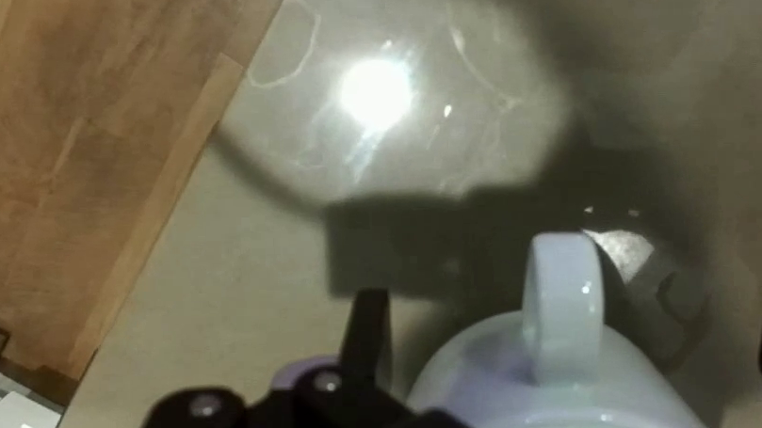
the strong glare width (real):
2.0 cm
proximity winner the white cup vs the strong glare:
the white cup
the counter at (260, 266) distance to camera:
19.7 cm
